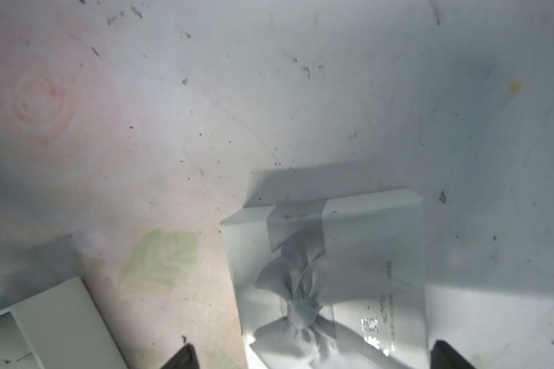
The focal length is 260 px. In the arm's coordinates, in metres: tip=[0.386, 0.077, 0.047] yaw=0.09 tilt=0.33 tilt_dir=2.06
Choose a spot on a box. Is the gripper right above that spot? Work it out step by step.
Box: pixel (30, 368)
Going straight down, the gripper lands at: (312, 340)
Gap right in the image ≈ -0.151 m
Gap up in the image ≈ -0.038 m
Image right, in the arm's axes = (cos(yaw), sin(yaw)) = (cos(0.09), sin(0.09)) = (0.996, 0.090)
Image up, in the arm's axes = (-sin(yaw), cos(yaw)) = (-0.090, 0.996)
Move = gap right · image right + gap up · image up = -0.151 · (0.996, 0.090) + (-0.038) · (-0.090, 0.996) = (-0.147, -0.051) m
Target = tip + move = (0.386, 0.077) + (-0.147, -0.051) = (0.239, 0.026) m
Length of the move = √((-0.147)² + (-0.051)²) = 0.156 m
Lined up (within 0.02 m)? 0.156 ≥ 0.02, so no
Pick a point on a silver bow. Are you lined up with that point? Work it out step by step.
Silver bow: pixel (316, 279)
Going straight down, the gripper lands at: (312, 340)
Gap right in the image ≈ 0.001 m
Gap up in the image ≈ 0.022 m
Image right, in the arm's axes = (cos(yaw), sin(yaw)) = (cos(0.09), sin(0.09)) = (0.996, 0.090)
Image up, in the arm's axes = (-sin(yaw), cos(yaw)) = (-0.090, 0.996)
Move = gap right · image right + gap up · image up = 0.001 · (0.996, 0.090) + 0.022 · (-0.090, 0.996) = (-0.001, 0.022) m
Target = tip + move = (0.386, 0.077) + (-0.001, 0.022) = (0.385, 0.099) m
Length of the move = √((-0.001)² + 0.022²) = 0.022 m
Lined up (within 0.02 m)? 0.022 ≥ 0.02, so no
